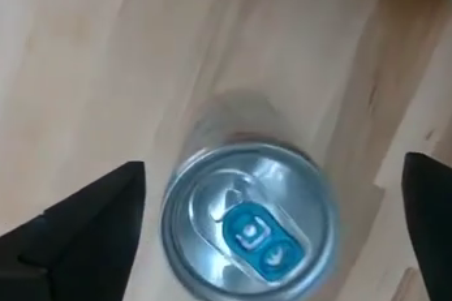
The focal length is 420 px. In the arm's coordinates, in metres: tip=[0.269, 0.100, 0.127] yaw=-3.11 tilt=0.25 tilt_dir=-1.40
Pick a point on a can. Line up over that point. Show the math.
Can: pixel (248, 219)
Where the gripper would land: (252, 162)
Error right in the picture ≈ -0.002 m
Error up in the picture ≈ -0.017 m
Picture right, in the arm's axes = (cos(yaw), sin(yaw)) = (cos(-3.11), sin(-3.11)) = (-1.000, -0.032)
Picture up, in the arm's axes = (-sin(yaw), cos(yaw)) = (0.032, -1.000)
Move = error right × picture right + error up × picture up = -0.002 × (-1.000, -0.032) + (-0.017) × (0.032, -1.000) = (0.001, 0.017) m
Goal = tip + move = (0.269, 0.100) + (0.001, 0.017) = (0.270, 0.117) m
Length of the move = √(0.001² + 0.017²) = 0.017 m
Lined up before the move (within 0.02 m)? 0.017 < 0.02, so yes
